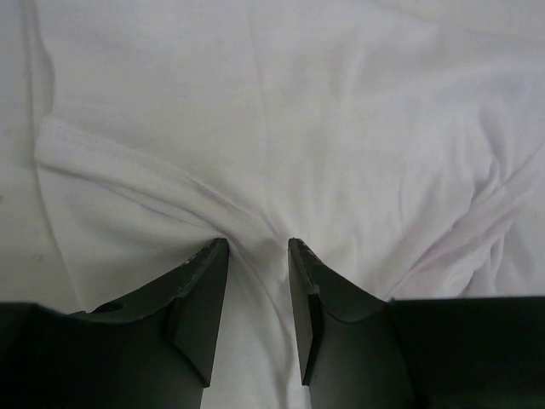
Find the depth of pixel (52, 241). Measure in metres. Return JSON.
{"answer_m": 0.126}
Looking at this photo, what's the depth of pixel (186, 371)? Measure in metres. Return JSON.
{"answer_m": 0.085}
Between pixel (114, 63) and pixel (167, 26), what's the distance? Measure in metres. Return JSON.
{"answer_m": 0.028}
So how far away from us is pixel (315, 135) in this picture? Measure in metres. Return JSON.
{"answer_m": 0.171}
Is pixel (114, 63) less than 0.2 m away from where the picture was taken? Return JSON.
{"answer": true}
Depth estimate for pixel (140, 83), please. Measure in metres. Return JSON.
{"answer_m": 0.136}
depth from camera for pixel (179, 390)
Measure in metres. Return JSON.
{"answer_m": 0.079}
